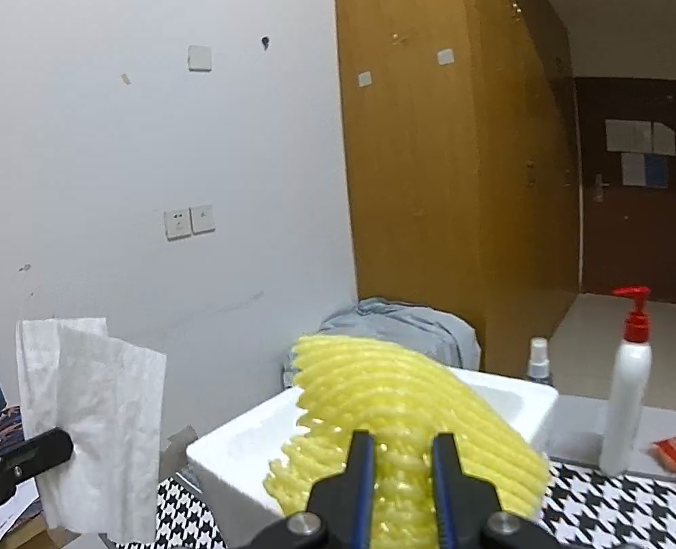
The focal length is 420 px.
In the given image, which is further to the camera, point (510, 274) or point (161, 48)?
point (510, 274)

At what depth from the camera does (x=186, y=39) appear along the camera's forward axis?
1.125 m

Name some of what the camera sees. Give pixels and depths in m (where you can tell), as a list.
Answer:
- houndstooth cloth [672,506]: 0.256 m
- pump bottle [628,385]: 0.310 m
- yellow foam net sleeve [401,418]

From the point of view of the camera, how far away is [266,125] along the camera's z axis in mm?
1411

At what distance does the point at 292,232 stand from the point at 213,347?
1.684 ft

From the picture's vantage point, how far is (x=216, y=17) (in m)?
1.193

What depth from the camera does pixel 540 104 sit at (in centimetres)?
209.5

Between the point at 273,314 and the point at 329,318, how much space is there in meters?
0.307

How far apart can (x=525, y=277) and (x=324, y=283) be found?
3.299 feet

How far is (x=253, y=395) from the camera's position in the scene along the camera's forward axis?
1.417 meters

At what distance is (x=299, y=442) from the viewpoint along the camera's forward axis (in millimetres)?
129

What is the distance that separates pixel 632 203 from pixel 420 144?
269.9 centimetres

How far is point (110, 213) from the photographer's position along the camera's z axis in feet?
3.351

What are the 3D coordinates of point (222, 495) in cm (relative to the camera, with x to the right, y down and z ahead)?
(-6.9, 12.0, 20.4)

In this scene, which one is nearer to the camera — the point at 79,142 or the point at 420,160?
the point at 79,142

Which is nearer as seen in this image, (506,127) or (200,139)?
(200,139)

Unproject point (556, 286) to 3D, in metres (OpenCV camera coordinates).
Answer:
(1.490, 0.048, 2.584)

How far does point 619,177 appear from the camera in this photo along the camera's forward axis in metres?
3.020
